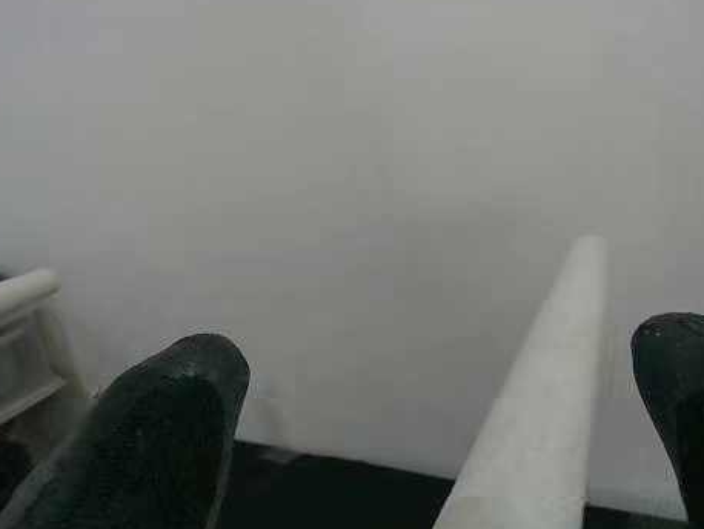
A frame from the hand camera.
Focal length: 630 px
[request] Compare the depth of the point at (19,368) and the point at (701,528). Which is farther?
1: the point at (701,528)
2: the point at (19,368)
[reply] 2
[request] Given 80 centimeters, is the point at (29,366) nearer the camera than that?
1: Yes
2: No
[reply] 2
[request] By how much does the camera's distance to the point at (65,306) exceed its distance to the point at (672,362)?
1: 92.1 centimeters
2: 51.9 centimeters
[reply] 1
